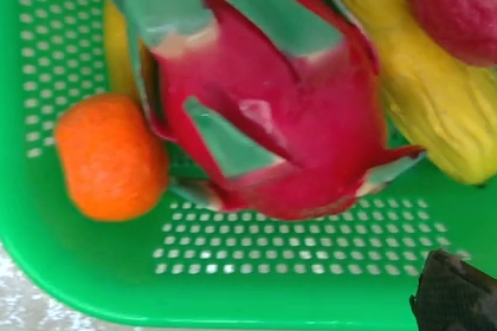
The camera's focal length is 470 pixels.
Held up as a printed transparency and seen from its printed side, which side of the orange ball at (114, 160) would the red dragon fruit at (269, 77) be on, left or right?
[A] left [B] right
[B] right
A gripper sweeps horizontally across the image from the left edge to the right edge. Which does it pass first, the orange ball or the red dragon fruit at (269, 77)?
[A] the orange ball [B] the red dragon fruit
[A] the orange ball
